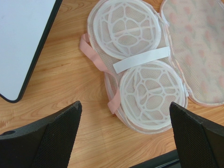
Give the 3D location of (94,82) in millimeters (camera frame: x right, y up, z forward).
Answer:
(-38, 4, 338)

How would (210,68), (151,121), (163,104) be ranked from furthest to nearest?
(210,68) > (163,104) > (151,121)

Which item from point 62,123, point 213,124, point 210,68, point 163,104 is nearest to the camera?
point 213,124

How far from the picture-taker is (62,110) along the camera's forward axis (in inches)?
4.68

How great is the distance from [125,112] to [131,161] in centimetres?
11.4

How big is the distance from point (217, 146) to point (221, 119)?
35.6cm

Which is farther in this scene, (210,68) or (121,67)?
(210,68)

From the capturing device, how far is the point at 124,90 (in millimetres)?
312

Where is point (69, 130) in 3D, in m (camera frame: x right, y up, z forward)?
(-0.032, -0.036, 0.120)

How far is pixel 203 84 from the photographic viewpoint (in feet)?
1.149

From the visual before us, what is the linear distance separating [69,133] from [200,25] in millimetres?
412

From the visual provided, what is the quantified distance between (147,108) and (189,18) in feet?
0.847

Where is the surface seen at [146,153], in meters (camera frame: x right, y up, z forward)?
(0.076, -0.152, 0.323)

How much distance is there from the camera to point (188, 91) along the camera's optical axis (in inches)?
13.49

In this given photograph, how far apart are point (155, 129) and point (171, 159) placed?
0.086 meters

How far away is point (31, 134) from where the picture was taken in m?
0.075

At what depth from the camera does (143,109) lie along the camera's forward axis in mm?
321

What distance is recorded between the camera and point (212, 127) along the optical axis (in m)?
0.079

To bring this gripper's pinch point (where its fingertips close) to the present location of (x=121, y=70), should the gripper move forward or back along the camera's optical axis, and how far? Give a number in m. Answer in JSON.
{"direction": "forward", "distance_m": 0.166}

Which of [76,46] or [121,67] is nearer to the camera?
[121,67]

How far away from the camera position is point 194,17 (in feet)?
1.233

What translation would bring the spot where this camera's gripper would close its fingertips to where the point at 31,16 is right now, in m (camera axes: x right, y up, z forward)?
(-0.125, 0.115, 0.075)

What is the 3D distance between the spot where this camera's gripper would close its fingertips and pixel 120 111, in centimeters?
14.5

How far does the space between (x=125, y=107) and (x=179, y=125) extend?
188 mm

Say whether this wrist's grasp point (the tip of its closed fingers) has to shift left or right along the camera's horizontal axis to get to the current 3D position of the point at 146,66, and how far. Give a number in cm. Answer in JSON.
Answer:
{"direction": "right", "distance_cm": 6.2}

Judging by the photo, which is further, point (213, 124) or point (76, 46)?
point (76, 46)

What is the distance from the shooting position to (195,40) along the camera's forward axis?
14.44 inches
